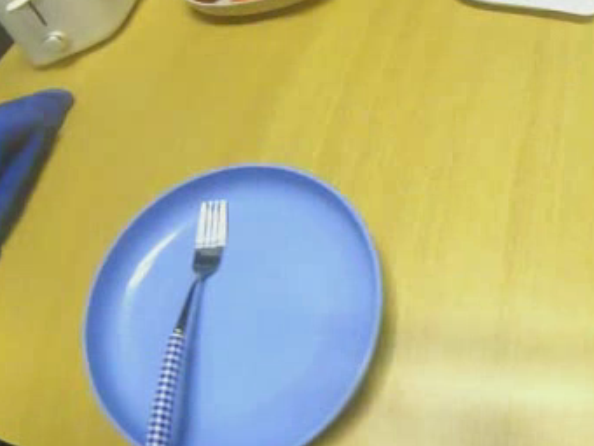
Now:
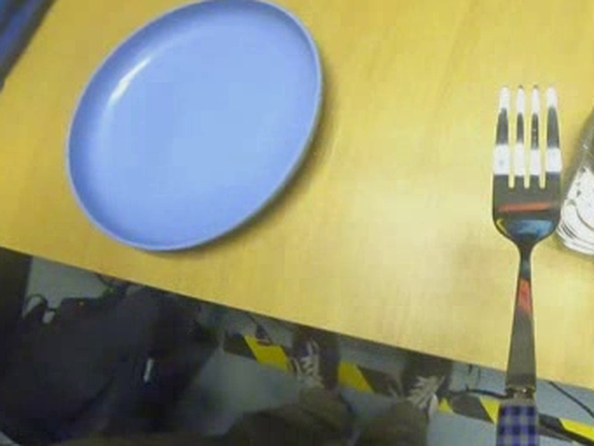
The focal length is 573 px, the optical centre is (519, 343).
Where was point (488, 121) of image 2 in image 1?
[561, 297]
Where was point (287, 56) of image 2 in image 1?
[331, 235]
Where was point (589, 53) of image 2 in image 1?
out of view
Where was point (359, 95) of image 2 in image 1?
[416, 278]
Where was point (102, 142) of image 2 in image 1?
[124, 334]
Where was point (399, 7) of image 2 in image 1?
[441, 174]
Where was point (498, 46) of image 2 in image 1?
[556, 212]
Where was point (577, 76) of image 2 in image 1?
out of view
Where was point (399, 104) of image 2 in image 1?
[462, 285]
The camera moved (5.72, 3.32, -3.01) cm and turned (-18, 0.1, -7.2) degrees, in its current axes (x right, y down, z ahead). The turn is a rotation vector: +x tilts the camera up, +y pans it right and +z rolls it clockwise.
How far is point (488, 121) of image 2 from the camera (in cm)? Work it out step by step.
Match in image 1: (561, 297)
Lens distortion: too large to triangulate
Estimated depth ≈ 35.5 cm
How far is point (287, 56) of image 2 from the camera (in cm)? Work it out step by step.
Match in image 1: (331, 235)
Lens distortion: too large to triangulate
Estimated depth ≈ 32.5 cm
